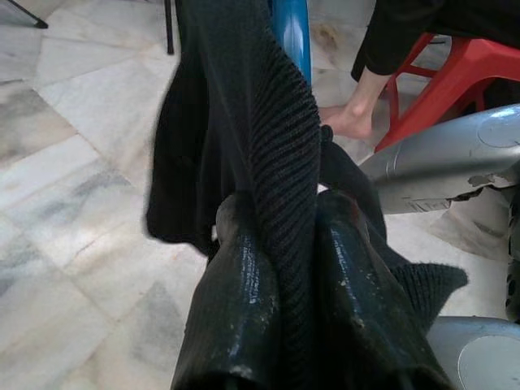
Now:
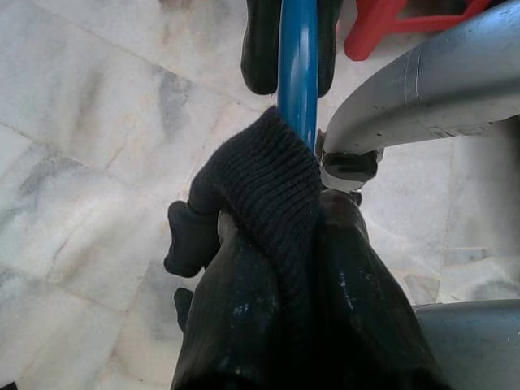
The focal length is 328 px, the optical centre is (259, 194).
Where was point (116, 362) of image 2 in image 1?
[90, 367]
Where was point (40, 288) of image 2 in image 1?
[54, 276]
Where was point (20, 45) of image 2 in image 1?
[121, 88]
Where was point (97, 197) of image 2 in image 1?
[132, 213]
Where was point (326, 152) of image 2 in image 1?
hidden
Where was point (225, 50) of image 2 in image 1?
hidden
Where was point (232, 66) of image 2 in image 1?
hidden
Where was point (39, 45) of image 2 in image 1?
[134, 91]
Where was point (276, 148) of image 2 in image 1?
moved
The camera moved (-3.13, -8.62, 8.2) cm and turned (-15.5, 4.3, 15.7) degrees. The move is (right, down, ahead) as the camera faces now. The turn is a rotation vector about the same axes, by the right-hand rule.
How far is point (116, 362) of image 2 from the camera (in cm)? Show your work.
Match in image 1: (90, 367)
Lens distortion: small
Without the rotation = (90, 367) rotated by (15.5, -4.3, -15.7) degrees = (117, 308)
Disparity in y = 308 - 362 = -54 px
Pixels from centre = 308 - 194 = 114 px
Depth = (focal length * move down - pixels from centre * move ahead) / disparity = (328 * (-8.62) - 114 * 8.2) / (-54) = (-2827.36 - 934.8) / (-54) = -3762.16 / (-54) = 69.7 cm
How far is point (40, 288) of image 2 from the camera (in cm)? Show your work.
Match in image 1: (54, 276)
Lens distortion: small
Without the rotation = (54, 276) rotated by (15.5, -4.3, -15.7) degrees = (49, 243)
Disparity in y = 243 - 288 = -45 px
Pixels from centre = 243 - 194 = 49 px
Depth = (focal length * move down - pixels from centre * move ahead) / disparity = (328 * (-8.62) - 49 * 8.2) / (-45) = (-2827.36 - 401.8) / (-45) = -3229.16 / (-45) = 71.8 cm
